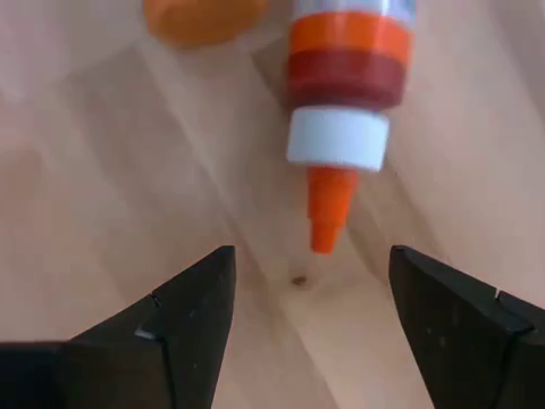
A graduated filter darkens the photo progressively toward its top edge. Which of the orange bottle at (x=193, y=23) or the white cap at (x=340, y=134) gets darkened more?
the orange bottle

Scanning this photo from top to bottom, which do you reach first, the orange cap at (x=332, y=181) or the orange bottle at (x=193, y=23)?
the orange bottle

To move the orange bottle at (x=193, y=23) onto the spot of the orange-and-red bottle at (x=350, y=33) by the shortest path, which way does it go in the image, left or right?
right

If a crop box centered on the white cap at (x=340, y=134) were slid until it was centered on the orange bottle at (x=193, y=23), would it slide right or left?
left

